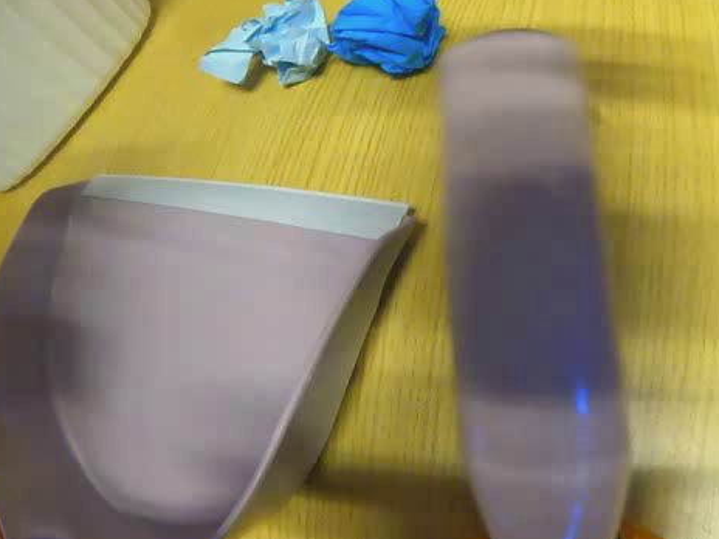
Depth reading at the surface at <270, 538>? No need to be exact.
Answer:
0.15 meters
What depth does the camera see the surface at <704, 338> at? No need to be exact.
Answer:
0.11 meters
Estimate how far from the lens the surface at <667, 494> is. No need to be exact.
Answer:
0.11 meters
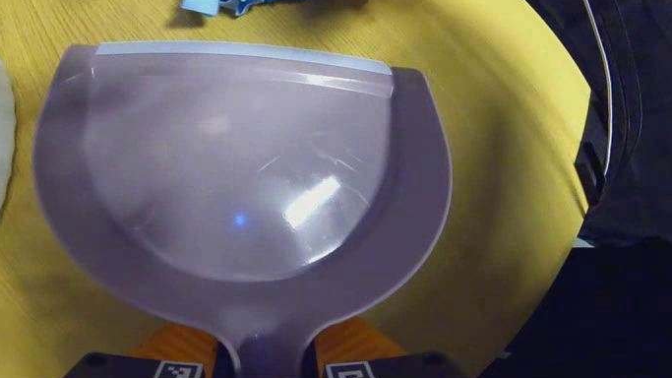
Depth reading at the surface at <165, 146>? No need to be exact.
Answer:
0.14 meters
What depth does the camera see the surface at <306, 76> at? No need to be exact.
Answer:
0.17 meters
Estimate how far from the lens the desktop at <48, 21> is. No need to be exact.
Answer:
0.13 meters
